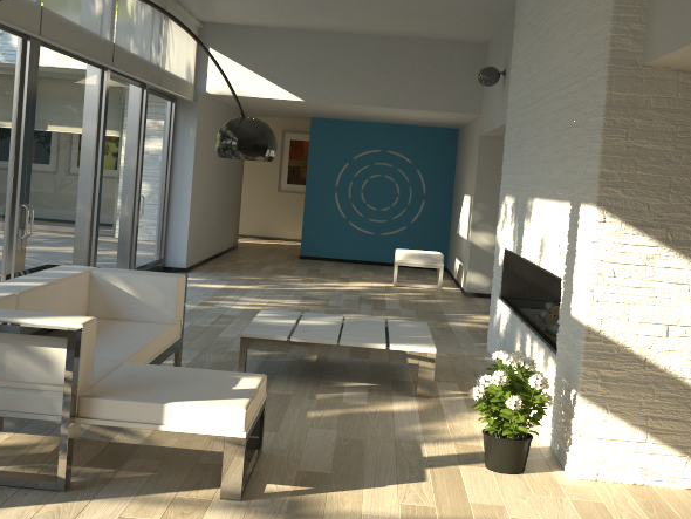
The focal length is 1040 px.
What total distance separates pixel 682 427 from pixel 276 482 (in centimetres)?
191

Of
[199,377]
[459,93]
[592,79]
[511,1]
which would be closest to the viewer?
[199,377]

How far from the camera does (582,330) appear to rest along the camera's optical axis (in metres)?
4.89

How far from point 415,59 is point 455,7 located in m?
2.43

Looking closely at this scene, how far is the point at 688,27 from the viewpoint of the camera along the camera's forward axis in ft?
13.4

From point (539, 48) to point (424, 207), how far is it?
9.06 meters

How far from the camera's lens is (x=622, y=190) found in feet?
15.8

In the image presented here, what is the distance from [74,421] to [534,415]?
2.08 metres

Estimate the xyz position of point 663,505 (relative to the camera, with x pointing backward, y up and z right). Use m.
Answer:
(-4.63, -1.08, 1.40)

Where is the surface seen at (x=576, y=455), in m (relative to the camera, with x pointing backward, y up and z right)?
(-4.92, -0.91, 1.08)

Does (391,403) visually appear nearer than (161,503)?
No

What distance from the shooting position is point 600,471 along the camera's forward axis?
4.93m

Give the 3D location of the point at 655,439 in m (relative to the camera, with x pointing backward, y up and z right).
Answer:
(-4.91, -0.84, 1.45)

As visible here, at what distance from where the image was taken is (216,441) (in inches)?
165

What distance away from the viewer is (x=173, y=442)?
165 inches

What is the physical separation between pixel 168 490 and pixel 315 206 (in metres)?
11.9

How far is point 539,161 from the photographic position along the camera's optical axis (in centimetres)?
656

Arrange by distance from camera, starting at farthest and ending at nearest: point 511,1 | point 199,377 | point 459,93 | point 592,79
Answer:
point 459,93, point 511,1, point 592,79, point 199,377

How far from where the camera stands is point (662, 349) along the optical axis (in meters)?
4.87

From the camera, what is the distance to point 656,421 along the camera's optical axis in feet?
16.1

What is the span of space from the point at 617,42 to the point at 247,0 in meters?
6.43

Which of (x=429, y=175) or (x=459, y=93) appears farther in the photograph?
(x=429, y=175)

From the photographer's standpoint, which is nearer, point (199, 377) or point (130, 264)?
point (199, 377)
